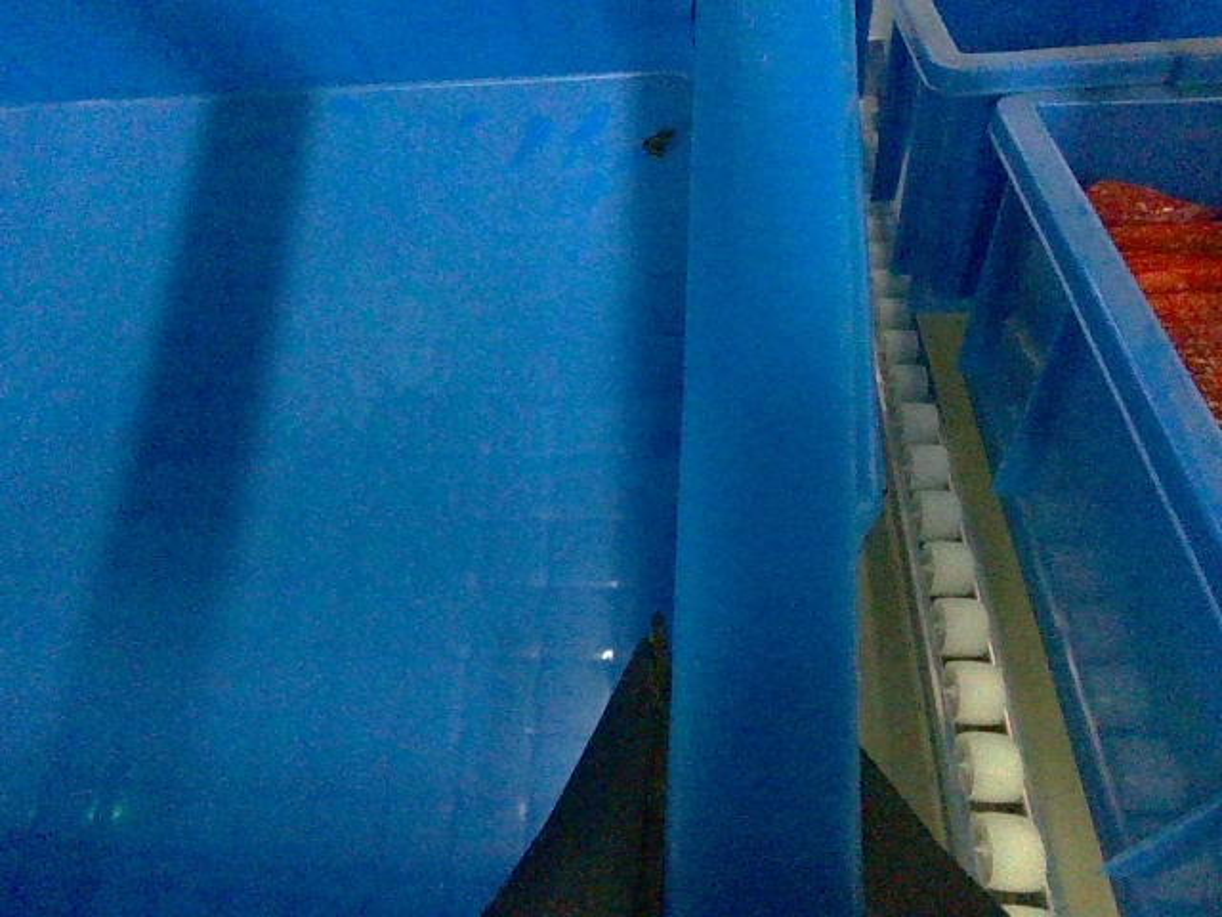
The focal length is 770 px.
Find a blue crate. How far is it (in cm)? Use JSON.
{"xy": [1100, 434], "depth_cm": 30.6}
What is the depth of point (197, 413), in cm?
26.6
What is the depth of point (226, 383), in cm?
26.8
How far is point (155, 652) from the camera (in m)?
0.234
